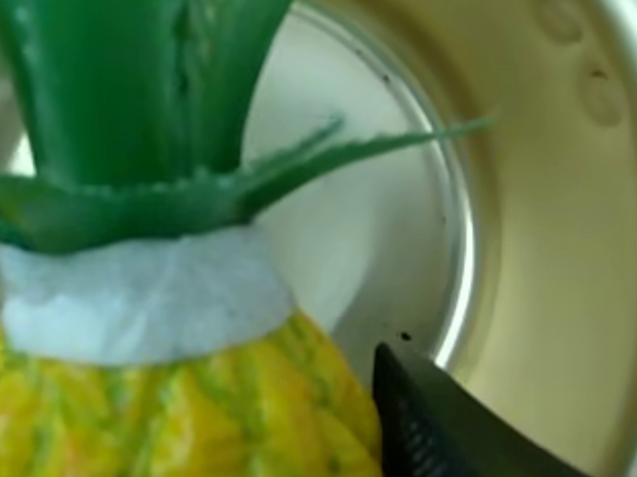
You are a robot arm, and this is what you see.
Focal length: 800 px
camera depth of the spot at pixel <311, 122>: 18.3 cm.
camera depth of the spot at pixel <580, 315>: 14.9 cm.
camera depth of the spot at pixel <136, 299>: 8.3 cm.
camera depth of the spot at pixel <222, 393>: 8.2 cm.
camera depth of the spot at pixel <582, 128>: 14.2 cm.
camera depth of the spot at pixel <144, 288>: 8.4 cm.
